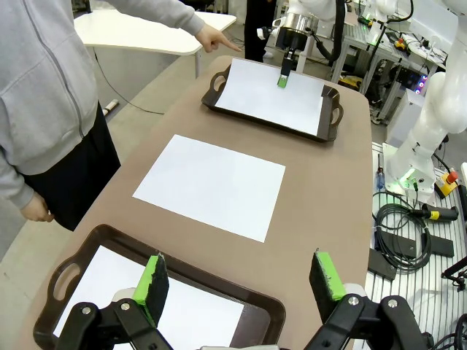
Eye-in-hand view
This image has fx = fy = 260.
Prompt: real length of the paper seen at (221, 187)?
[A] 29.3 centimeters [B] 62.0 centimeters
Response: A

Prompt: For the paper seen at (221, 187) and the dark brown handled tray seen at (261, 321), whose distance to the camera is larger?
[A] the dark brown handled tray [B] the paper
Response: B

